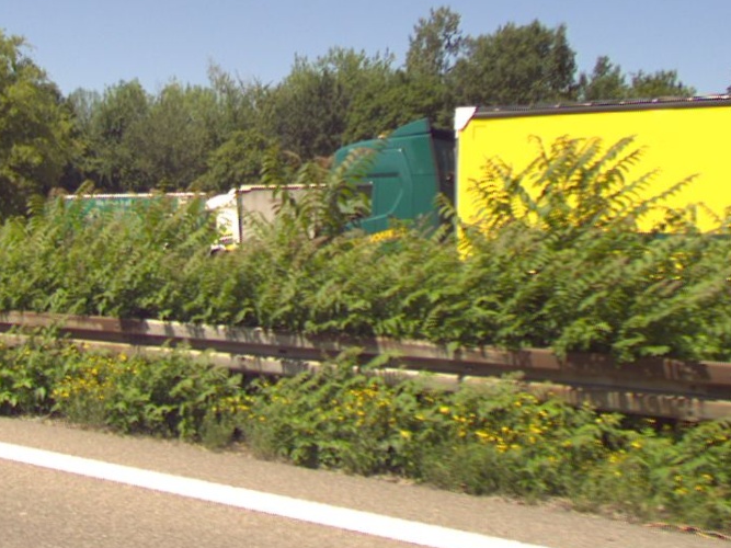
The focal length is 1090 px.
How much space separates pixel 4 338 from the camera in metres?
8.78

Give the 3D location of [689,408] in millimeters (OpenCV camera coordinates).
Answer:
(1633, 669, 6278)

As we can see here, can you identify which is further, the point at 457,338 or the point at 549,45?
the point at 549,45

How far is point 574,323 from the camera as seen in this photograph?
6.71 metres

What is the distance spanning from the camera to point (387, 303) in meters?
7.22

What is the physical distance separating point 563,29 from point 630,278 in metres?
75.4

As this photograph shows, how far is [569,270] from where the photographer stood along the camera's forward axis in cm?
686

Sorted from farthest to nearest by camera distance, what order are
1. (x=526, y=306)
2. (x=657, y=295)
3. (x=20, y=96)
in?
(x=20, y=96) > (x=526, y=306) > (x=657, y=295)

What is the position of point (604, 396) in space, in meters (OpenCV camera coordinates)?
(1.25, 0.63, 6.43)

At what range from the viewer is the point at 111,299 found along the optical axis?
8525 mm

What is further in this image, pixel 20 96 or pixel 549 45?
pixel 549 45

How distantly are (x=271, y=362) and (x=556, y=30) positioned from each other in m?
75.5

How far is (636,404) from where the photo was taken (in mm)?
6416

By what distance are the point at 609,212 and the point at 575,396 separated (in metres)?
1.49

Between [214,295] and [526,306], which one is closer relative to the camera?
[526,306]

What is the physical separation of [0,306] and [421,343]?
380 centimetres

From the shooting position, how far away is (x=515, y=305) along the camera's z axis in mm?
6898

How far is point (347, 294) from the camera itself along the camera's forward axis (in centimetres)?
729

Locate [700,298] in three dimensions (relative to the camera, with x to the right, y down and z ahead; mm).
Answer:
(1712, 113, 6332)

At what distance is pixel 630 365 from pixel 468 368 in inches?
37.7

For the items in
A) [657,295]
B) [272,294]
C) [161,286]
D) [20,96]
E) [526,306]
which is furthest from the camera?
[20,96]

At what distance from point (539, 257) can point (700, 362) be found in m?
1.06

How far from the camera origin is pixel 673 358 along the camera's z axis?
6.24m
